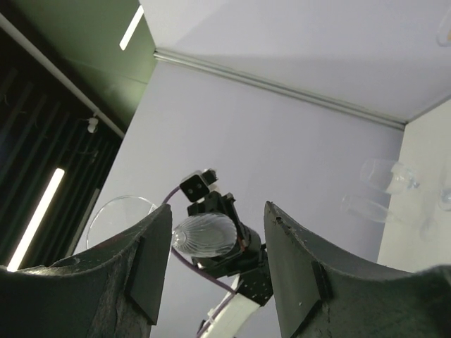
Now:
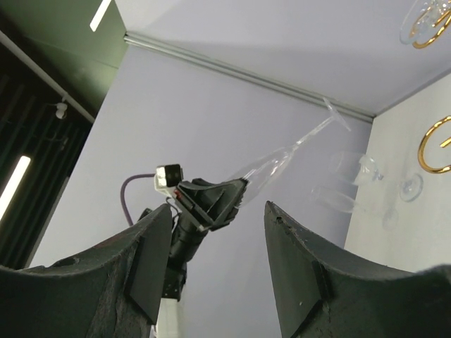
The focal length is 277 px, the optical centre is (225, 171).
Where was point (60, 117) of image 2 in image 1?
[92, 131]
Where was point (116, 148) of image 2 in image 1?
[147, 159]
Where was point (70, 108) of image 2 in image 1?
[100, 123]
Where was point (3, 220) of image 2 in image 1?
[38, 231]
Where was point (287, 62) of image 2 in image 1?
[314, 71]
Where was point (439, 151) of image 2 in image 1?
out of view
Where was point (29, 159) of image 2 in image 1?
[63, 171]
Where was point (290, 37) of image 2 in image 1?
[317, 47]
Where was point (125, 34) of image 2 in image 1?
[155, 51]
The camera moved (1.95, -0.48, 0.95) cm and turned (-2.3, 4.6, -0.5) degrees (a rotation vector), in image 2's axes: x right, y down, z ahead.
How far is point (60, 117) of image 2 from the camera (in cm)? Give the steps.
In image 1: (92, 131)
Lens distortion: small
With the camera's turn undone = (92, 131) rotated by (2.3, -4.6, 0.5) degrees = (63, 116)
Parallax in x = 63 - 60 = 3 px, too small to triangulate
Depth by eye: about 224.3 cm
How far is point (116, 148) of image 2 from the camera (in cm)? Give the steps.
In image 1: (147, 159)
Lens distortion: small
With the camera's turn undone = (147, 159) rotated by (2.3, -4.6, 0.5) degrees = (122, 147)
Parallax in x = 122 - 116 = 6 px, too small to triangulate
Depth by eye: about 94.0 cm
